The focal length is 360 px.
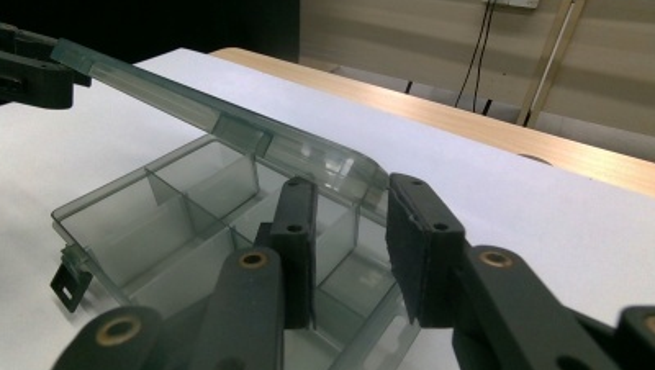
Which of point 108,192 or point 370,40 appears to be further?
point 370,40

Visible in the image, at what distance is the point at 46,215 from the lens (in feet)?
0.895

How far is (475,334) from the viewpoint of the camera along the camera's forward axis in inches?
2.49

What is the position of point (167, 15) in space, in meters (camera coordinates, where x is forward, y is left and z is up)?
(0.870, 0.398, 0.423)

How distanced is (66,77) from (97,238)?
0.105m

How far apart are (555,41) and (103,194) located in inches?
56.20

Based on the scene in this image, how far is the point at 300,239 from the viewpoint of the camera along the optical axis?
72mm

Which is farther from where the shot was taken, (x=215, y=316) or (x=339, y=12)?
(x=339, y=12)

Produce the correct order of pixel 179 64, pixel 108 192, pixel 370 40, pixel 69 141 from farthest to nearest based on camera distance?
pixel 370 40 → pixel 179 64 → pixel 69 141 → pixel 108 192

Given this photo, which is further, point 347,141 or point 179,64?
point 179,64

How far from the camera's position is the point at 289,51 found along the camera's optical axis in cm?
134.3

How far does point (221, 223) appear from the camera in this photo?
0.696 feet

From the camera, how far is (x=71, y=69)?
0.627 feet

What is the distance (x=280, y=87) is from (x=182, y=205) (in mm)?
267

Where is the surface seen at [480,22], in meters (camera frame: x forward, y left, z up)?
(1.279, -0.552, 0.588)

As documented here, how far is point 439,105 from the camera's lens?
468 millimetres

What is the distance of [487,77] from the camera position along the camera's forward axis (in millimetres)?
1378

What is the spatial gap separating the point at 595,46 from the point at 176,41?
1301 mm

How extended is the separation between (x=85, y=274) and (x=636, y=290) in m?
0.330

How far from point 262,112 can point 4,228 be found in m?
0.251

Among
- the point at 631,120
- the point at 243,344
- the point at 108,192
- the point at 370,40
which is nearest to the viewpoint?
the point at 243,344

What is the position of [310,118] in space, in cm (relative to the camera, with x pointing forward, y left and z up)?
(39.3, 1.9, 7.3)

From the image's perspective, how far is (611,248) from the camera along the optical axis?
0.823 ft
